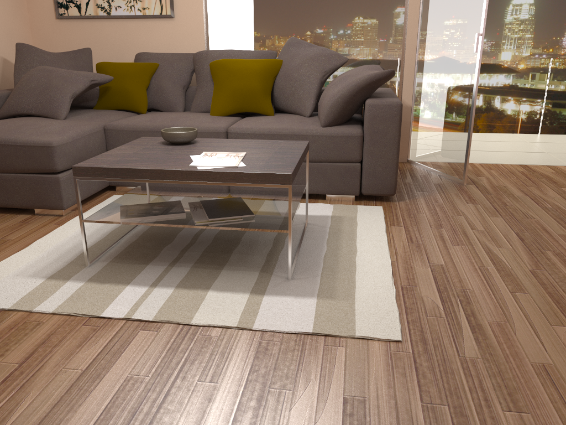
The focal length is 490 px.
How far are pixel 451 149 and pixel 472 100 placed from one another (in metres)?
0.49

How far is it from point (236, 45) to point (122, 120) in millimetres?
1593

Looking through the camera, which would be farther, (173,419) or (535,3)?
(535,3)

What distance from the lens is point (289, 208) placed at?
7.72 feet

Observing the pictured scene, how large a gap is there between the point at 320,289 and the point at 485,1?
276cm

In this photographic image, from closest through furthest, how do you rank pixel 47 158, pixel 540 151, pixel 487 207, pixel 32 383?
pixel 32 383 < pixel 47 158 < pixel 487 207 < pixel 540 151

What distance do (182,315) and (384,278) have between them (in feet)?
3.35

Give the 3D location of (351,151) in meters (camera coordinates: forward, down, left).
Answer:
(3.62, -0.45, -0.50)

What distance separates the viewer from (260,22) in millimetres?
4844

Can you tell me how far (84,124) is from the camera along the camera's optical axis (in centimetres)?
376

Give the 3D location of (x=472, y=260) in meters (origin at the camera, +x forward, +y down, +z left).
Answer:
(2.71, 0.27, -1.05)

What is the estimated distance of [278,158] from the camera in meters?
2.61

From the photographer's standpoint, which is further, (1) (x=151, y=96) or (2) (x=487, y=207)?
(1) (x=151, y=96)

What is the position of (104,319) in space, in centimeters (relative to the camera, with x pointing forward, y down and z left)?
(214, 46, 78)

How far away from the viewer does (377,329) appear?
204 centimetres

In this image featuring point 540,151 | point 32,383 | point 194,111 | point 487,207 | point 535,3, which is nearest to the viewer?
point 32,383

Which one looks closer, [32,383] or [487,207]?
[32,383]

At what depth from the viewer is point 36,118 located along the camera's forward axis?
12.6 ft

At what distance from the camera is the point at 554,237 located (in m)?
3.04

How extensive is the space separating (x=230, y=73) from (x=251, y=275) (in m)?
2.23

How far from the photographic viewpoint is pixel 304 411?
62.8 inches

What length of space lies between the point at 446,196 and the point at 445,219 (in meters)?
0.57

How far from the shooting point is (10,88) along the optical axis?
15.0 feet
